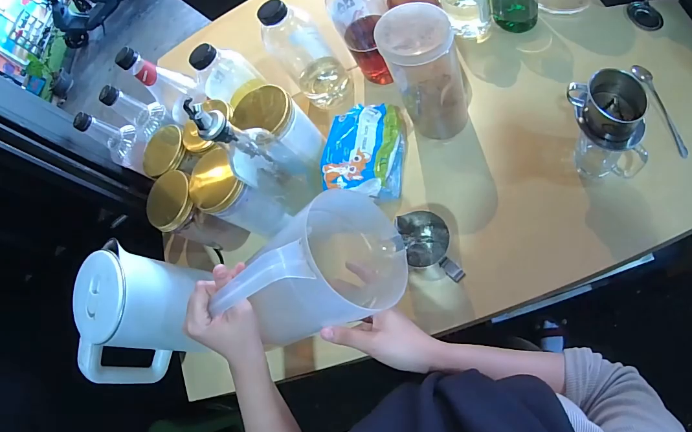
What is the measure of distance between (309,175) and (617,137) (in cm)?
43.0

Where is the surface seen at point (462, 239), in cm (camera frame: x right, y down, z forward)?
(16.1, 3.2, 53.4)

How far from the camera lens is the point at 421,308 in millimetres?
527

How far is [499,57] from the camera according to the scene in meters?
0.598

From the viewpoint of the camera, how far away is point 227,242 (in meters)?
0.670

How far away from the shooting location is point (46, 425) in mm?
1062

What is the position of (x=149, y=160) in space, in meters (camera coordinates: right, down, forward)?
(-0.316, -0.094, 0.581)

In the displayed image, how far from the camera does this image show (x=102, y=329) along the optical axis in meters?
0.433

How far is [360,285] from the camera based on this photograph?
449mm

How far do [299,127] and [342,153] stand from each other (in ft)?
0.257

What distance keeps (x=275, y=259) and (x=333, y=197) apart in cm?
11.7

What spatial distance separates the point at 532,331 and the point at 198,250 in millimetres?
1177

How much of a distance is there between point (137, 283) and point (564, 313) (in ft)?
4.414

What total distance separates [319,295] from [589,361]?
29.9cm

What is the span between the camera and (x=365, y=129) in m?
0.565

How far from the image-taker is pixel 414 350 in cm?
38.1

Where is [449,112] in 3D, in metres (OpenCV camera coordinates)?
(0.145, -0.149, 0.540)

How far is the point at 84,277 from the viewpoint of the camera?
0.467m
